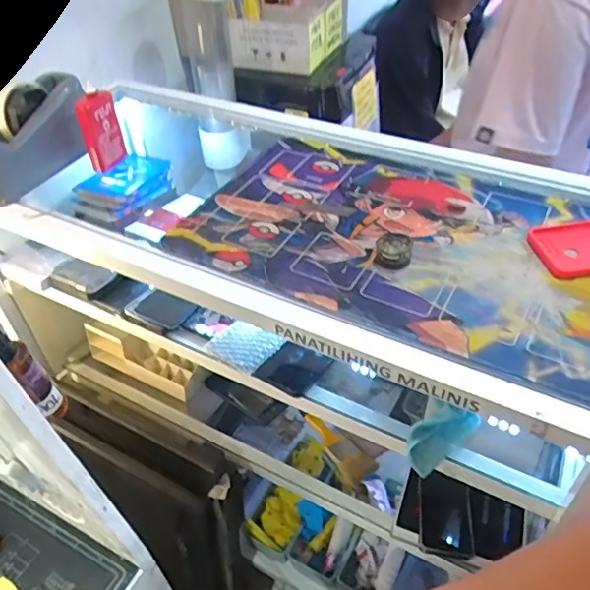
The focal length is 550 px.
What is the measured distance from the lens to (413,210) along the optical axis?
66.0 centimetres

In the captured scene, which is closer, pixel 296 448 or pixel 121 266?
pixel 121 266

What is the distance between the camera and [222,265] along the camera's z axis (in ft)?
1.971

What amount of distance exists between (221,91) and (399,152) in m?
0.395

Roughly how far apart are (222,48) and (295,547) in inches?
37.03

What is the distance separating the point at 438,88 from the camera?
54.33 inches

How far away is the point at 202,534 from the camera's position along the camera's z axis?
90.8cm

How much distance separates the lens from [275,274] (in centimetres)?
58.9

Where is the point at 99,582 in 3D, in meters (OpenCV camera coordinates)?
(-0.230, 0.339, 0.643)

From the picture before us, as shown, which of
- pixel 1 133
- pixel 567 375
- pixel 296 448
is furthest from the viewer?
pixel 296 448

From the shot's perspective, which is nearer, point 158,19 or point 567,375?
point 567,375

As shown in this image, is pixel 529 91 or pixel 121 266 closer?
pixel 121 266

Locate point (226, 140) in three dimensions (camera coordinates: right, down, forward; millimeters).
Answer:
(-134, -304, 1069)

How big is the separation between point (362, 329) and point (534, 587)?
0.822 ft

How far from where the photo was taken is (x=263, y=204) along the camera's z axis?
68.0 cm

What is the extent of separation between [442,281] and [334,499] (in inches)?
18.52

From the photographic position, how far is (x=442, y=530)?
1.006 metres

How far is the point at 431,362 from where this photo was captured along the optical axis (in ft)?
1.643

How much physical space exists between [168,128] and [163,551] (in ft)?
2.475

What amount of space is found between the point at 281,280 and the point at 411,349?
15.6cm

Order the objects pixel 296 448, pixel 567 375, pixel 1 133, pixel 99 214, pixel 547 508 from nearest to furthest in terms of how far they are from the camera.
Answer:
pixel 567 375 < pixel 547 508 < pixel 1 133 < pixel 99 214 < pixel 296 448

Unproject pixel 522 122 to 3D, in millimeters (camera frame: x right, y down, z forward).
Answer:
(317, -240, 759)

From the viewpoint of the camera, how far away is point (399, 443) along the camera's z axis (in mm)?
671
